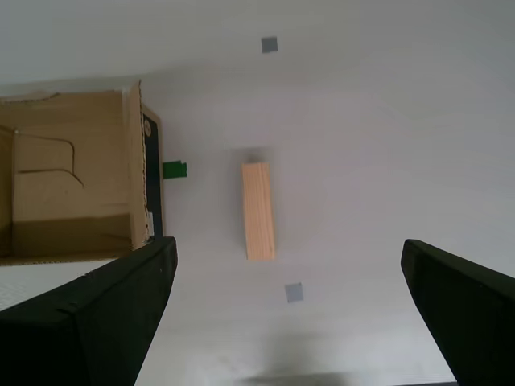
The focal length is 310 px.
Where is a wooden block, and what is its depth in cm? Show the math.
Position in the image: (258, 215)
Edges: (255, 163), (261, 259)
Size in the image = √((261 - 255)² + (259 - 163)²) = 96 px
Physical size ≈ 12.4 cm
Depth = focal length · physical size / size in the image = 310 · 12.4 / 96 = 40.0 cm
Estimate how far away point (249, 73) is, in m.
0.486
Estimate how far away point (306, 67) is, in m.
0.485
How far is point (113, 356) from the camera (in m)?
0.070
